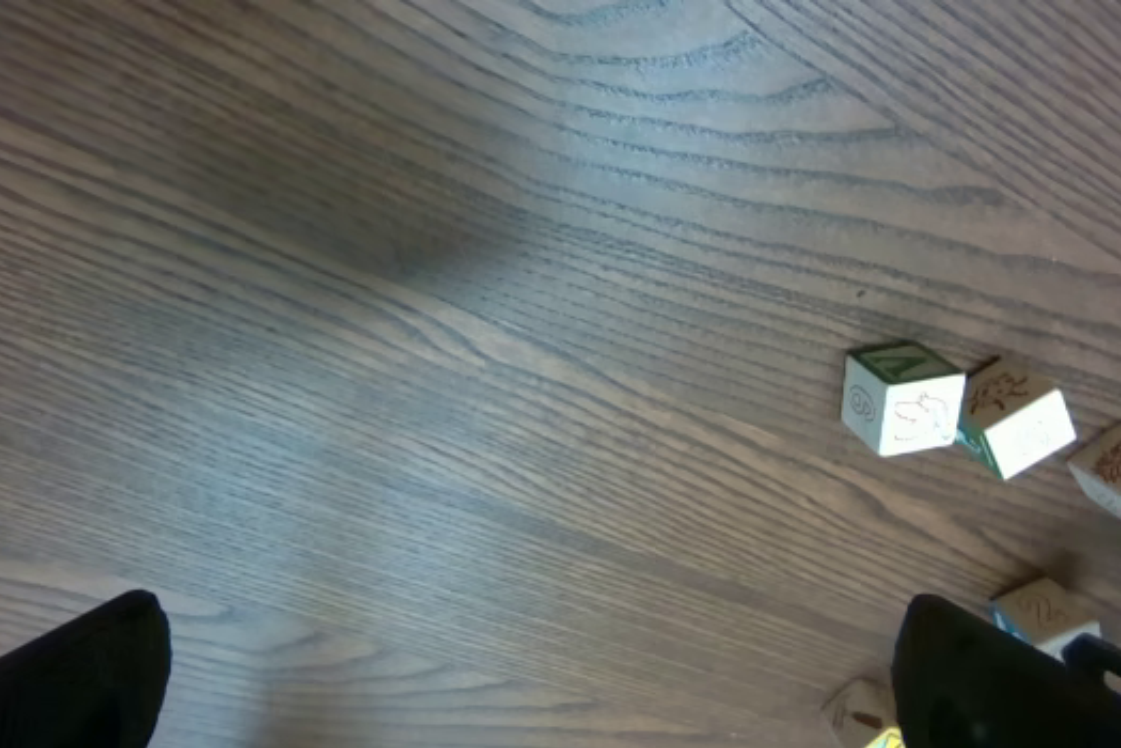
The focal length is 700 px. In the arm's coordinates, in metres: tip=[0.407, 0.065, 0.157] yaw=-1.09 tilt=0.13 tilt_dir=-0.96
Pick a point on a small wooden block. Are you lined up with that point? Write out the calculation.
Small wooden block: pixel (1015, 413)
Spot straight below the gripper: (462, 285)
Error right in the image ≈ 0.203 m
Error up in the image ≈ -0.046 m
Image right, in the arm's axes = (cos(yaw), sin(yaw)) = (cos(-1.09), sin(-1.09)) = (0.462, -0.887)
Image up, in the arm's axes = (-sin(yaw), cos(yaw)) = (0.887, 0.462)
Move = error right × image right + error up × image up = 0.203 × (0.462, -0.887) + (-0.046) × (0.887, 0.462) = (0.053, -0.201) m
Goal = tip + move = (0.407, 0.065) + (0.053, -0.201) = (0.460, -0.136) m
Length of the move = √(0.053² + (-0.201)²) = 0.208 m
Lined up (within 0.02 m)? 0.208 ≥ 0.02, so no
